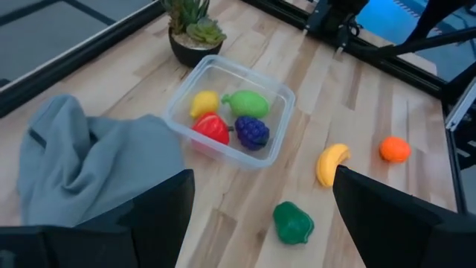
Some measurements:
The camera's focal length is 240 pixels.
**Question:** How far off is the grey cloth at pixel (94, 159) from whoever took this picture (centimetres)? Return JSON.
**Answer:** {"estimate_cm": 26.3}

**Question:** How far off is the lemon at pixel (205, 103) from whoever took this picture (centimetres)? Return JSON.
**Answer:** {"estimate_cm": 38.7}

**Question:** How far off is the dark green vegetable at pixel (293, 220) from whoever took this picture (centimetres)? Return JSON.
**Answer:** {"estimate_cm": 31.6}

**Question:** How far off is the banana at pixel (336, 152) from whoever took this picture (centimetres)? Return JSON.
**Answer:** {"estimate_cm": 41.2}

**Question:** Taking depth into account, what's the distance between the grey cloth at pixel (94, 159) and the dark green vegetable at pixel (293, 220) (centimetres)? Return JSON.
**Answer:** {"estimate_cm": 25.1}

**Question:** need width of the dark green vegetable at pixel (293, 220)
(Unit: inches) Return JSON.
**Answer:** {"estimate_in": 1.8}

